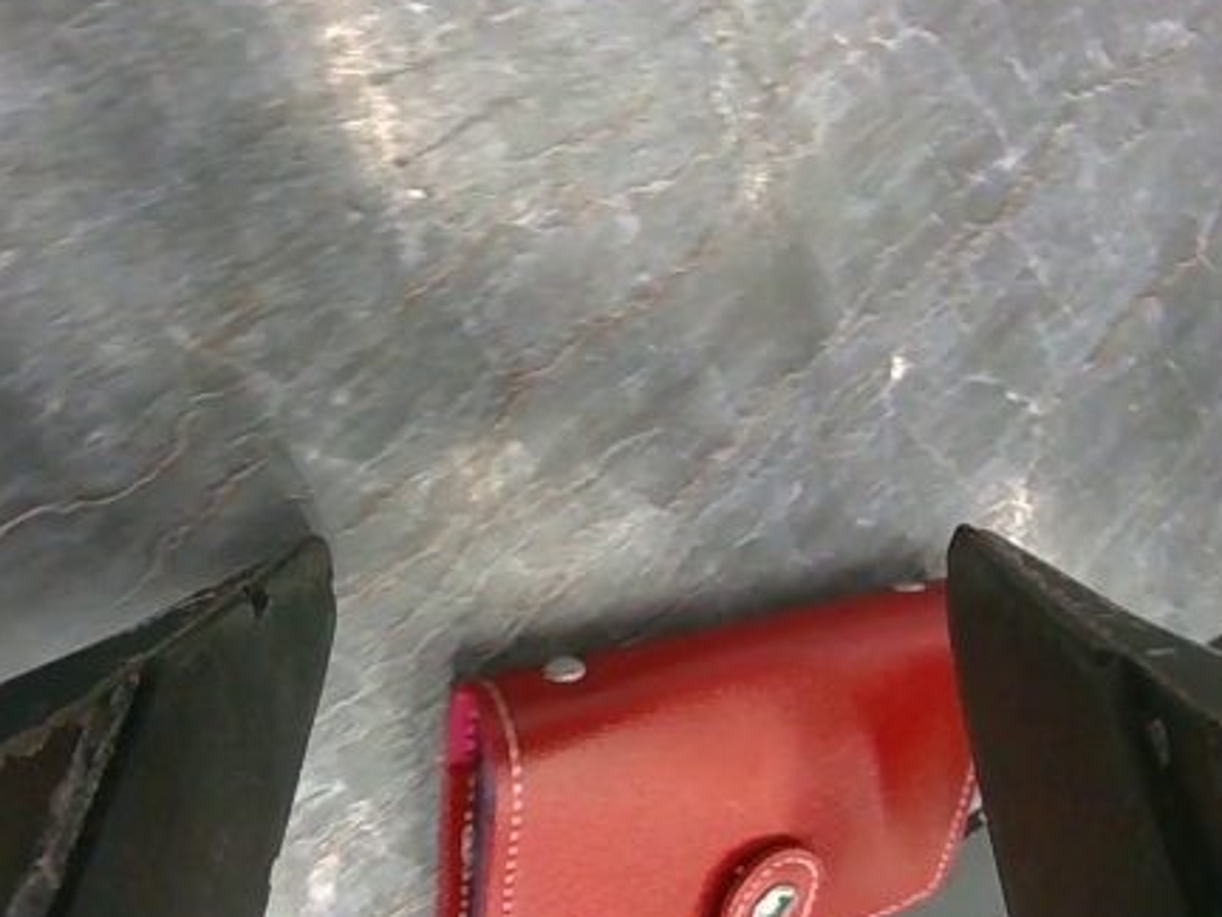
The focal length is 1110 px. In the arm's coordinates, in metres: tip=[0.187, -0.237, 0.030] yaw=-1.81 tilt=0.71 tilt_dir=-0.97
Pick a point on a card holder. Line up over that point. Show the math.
Card holder: pixel (683, 810)
Going straight down, the gripper lands at: (553, 497)
Error right in the picture ≈ 0.014 m
Error up in the picture ≈ -0.054 m
Picture right, in the arm's axes = (cos(yaw), sin(yaw)) = (cos(-1.81), sin(-1.81)) = (-0.237, -0.972)
Picture up, in the arm's axes = (-sin(yaw), cos(yaw)) = (0.972, -0.237)
Move = error right · picture right + error up · picture up = 0.014 · (-0.237, -0.972) + (-0.054) · (0.972, -0.237) = (-0.056, -0.001) m
New position = tip + move = (0.187, -0.237) + (-0.056, -0.001) = (0.131, -0.238) m
Distance to move = √((-0.056)² + (-0.001)²) = 0.056 m
Lined up before moving (within 0.02 m)? 0.056 ≥ 0.02, so no
